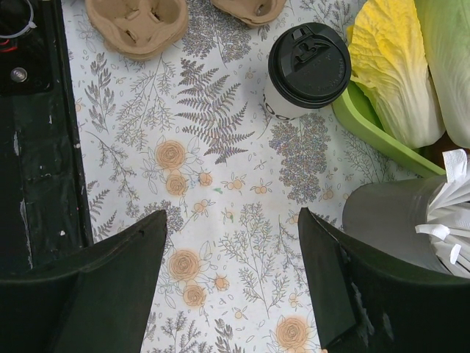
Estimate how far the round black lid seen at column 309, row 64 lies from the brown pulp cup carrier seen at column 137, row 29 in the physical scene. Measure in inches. 9.3 in.
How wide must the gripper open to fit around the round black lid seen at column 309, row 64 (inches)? 3.3 in.
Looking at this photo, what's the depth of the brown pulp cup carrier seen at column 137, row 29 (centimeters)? 37.9 cm.
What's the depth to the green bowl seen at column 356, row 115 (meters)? 0.337 m.
